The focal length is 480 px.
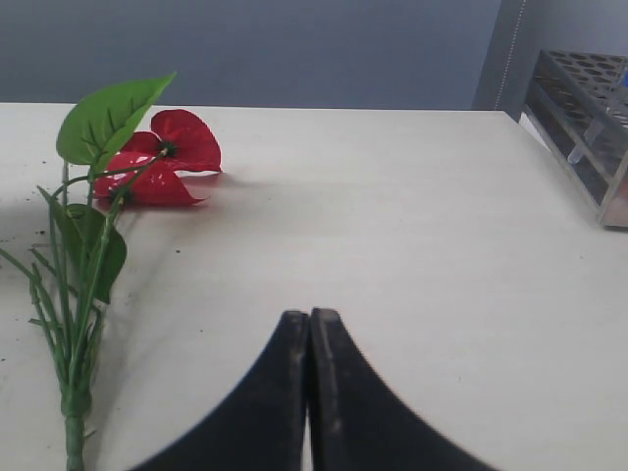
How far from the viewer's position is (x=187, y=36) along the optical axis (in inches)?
35.97

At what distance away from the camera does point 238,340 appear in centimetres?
34.0

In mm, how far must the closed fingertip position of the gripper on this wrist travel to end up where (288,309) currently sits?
250

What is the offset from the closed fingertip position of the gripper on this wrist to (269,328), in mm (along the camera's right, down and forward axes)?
(-31, 50, 230)

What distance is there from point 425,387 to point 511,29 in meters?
1.030

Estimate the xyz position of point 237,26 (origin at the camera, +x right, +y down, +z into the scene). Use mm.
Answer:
(-141, -358, 919)

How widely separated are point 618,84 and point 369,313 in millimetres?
403

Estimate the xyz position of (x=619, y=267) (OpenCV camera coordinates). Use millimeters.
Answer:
(270, 46, 430)

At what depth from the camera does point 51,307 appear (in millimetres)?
338

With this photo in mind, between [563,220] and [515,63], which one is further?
[515,63]

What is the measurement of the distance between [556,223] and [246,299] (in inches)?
12.42

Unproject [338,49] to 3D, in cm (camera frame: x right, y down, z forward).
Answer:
(5.2, -33.6, 98.4)

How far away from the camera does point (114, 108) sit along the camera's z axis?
1.237ft

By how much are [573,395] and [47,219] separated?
44.2 cm

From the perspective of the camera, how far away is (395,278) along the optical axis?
40.2 cm

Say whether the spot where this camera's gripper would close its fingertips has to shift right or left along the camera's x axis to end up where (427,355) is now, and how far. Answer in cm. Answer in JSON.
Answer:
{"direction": "right", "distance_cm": 8.1}

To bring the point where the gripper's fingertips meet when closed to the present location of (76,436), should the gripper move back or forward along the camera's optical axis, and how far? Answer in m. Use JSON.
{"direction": "forward", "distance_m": 0.146}

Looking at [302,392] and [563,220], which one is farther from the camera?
[563,220]

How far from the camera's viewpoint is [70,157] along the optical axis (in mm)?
360

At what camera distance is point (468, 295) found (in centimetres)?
39.0

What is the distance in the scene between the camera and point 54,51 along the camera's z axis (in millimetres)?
889

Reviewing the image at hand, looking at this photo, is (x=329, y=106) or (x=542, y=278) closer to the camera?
(x=542, y=278)

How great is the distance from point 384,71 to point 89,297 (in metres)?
0.845

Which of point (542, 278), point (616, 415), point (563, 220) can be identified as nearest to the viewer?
point (616, 415)

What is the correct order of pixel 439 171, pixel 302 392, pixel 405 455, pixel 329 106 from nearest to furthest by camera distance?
pixel 405 455, pixel 302 392, pixel 439 171, pixel 329 106

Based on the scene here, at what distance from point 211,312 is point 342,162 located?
0.263 m

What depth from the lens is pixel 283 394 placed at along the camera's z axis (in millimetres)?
79
